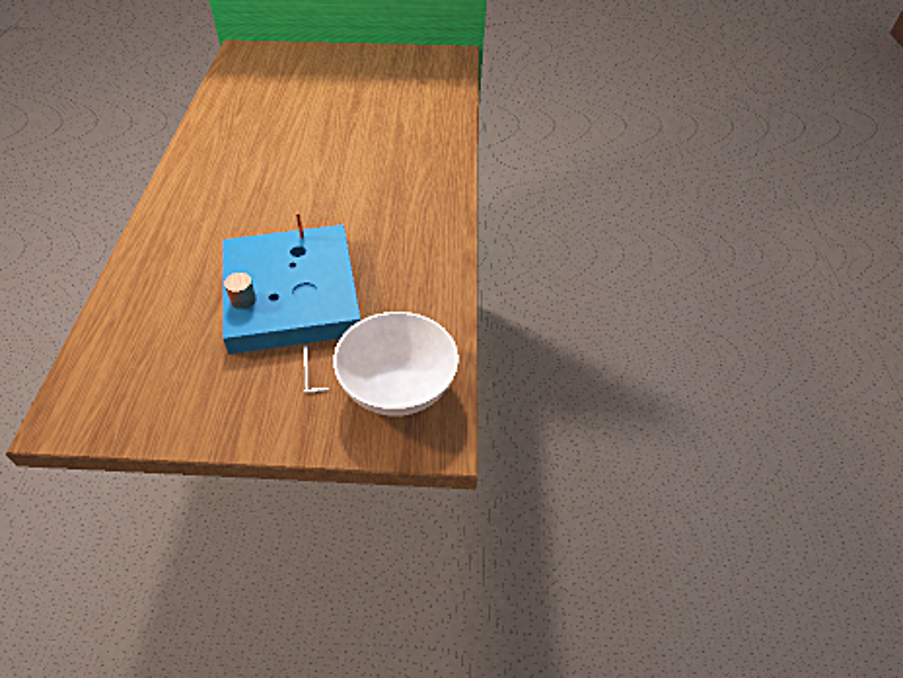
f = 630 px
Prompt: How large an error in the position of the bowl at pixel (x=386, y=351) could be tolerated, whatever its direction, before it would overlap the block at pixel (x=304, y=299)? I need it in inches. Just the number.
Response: 1.1

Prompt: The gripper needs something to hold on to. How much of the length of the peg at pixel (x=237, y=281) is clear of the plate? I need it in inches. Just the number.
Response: 1.2

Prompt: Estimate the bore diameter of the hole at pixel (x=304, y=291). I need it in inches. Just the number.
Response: 1.3

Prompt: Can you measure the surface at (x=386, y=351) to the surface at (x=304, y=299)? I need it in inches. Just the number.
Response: 5.1

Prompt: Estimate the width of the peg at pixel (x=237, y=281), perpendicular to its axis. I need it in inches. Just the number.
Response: 1.3

